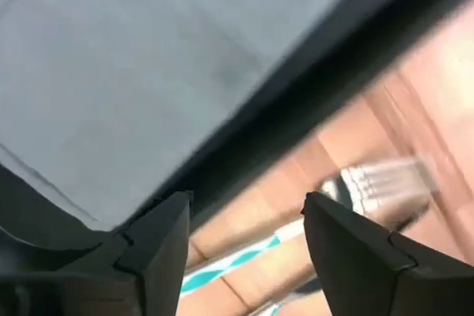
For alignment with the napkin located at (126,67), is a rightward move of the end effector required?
No
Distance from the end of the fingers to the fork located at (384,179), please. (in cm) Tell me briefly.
Around 12.2 centimeters, I'd say.
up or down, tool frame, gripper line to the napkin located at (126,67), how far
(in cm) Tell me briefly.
Around 4.0 centimeters up, I think.
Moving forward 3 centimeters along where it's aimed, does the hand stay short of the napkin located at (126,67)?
Yes
